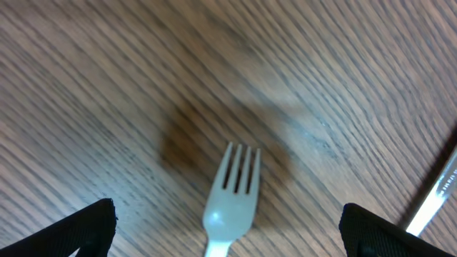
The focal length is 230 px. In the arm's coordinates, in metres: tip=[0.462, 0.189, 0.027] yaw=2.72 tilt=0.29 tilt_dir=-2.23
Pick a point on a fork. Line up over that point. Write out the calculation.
Fork: pixel (229, 213)
Going straight down, the gripper lands at: (224, 184)
Error right in the image: about 0.003 m
Error up in the image: about -0.014 m
Image right, in the arm's axes = (cos(yaw), sin(yaw)) = (cos(2.72), sin(2.72)) = (-0.912, 0.409)
Image up, in the arm's axes = (-sin(yaw), cos(yaw)) = (-0.409, -0.912)
Move = error right * image right + error up * image up = 0.003 * (-0.912, 0.409) + (-0.014) * (-0.409, -0.912) = (0.003, 0.014) m
New position = tip + move = (0.462, 0.189) + (0.003, 0.014) = (0.465, 0.203) m
Length of the move = sqrt(0.003^2 + 0.014^2) = 0.014 m
Lined up already (within 0.02 m)? 0.014 < 0.02, so yes
